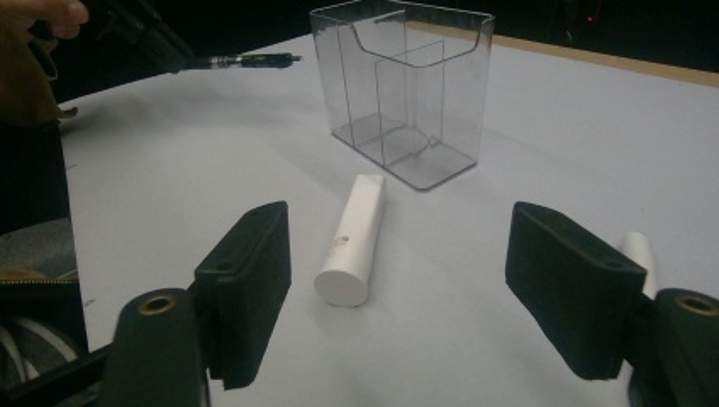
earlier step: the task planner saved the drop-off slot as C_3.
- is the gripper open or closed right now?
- it's open
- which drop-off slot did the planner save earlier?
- the planner saved the drop-off slot as C_3.
- Am I right that the stubby white cylinder @ column 351, row 238 is closer to the camera than the spot at column 626, row 178, or not?
- yes
- dist the spot at column 138, row 172 to the stubby white cylinder @ column 351, row 238? (in cm) Answer in a sentence.
- The real-world distance between the spot at column 138, row 172 and the stubby white cylinder @ column 351, row 238 is approximately 22.9 centimetres.
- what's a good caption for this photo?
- a black gripper reaches over a pale tabletop with white tube-like objects and a clear plastic organizer.
- Is the spot at column 167, row 206 less than 15 centimetres from the camera?
- no
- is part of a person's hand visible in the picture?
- yes, at the top left
- Let me check the distance from the spot at column 626, row 178 to the spot at column 148, row 180. (in cm) Answer in a sentence.
- The straight-line distance between the spot at column 626, row 178 and the spot at column 148, row 180 is 35.8 centimetres.
